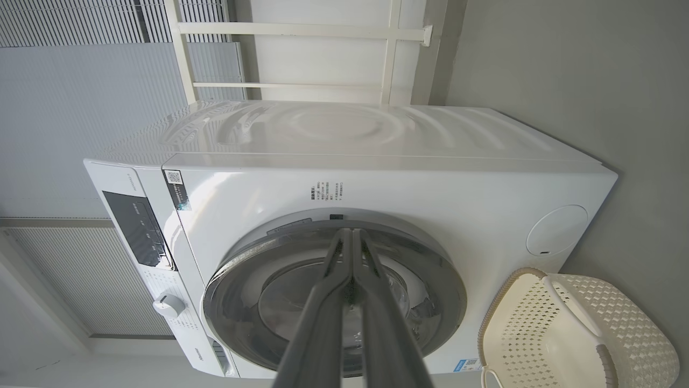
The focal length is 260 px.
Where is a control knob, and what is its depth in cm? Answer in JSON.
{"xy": [169, 306], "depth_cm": 47.8}
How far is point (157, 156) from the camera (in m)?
0.368
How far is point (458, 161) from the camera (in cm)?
37.7
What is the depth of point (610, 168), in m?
0.395
